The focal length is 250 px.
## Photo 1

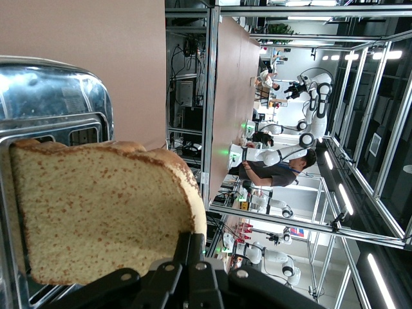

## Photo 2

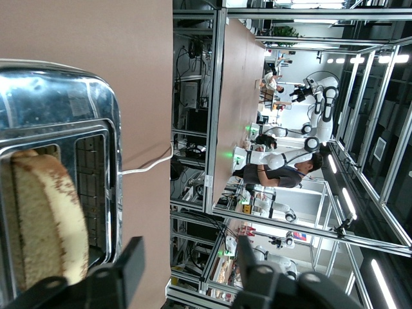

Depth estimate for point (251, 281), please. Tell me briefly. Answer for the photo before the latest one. About 10.3 cm.
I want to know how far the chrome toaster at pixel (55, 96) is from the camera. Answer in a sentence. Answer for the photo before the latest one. It's roughly 19.3 cm from the lens.
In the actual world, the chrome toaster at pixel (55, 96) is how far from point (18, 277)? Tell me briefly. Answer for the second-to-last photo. About 13.8 cm.
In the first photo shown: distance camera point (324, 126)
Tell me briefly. 191.0 cm from the camera.
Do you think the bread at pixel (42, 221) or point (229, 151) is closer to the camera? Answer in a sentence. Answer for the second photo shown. It looks like the bread at pixel (42, 221) is nearer.
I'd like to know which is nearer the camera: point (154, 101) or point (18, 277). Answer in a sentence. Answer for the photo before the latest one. The nearer one is point (18, 277).
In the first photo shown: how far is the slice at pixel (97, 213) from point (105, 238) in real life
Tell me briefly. Close to 1.8 cm.
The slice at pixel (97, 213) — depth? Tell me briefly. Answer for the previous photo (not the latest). 16.4 cm.
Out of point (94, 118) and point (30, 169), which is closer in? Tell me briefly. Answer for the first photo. Point (30, 169), it seems.
